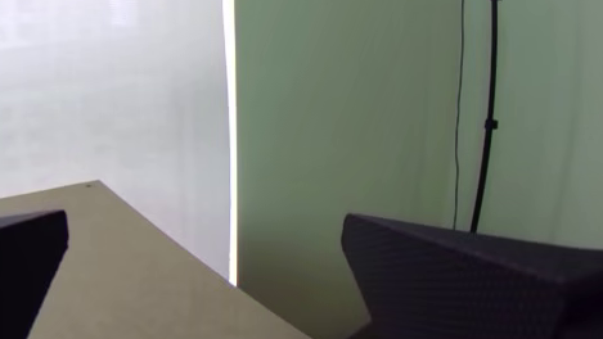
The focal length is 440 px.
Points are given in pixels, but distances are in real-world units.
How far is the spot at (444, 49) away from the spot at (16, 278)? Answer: 137.5cm
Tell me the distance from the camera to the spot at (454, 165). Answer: 150.7cm
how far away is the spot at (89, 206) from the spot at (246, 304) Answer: 25.2cm
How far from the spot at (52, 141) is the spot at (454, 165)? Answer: 131.6cm
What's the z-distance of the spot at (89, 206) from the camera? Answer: 46.6cm
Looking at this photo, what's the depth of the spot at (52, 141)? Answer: 53.0cm
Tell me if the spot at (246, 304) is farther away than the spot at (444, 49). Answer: no
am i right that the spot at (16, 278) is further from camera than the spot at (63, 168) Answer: no
